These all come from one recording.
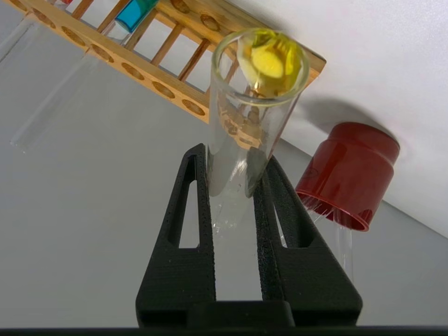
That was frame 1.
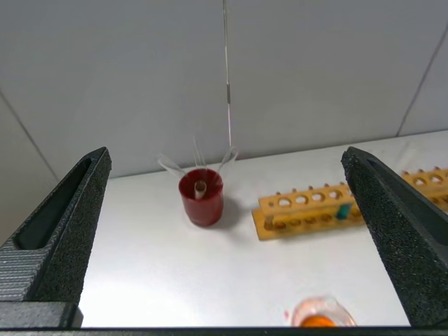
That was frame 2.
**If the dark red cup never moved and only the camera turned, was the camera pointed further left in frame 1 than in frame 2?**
yes

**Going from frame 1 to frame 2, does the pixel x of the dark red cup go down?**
yes

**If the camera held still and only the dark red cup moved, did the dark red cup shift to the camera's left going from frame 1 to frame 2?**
yes

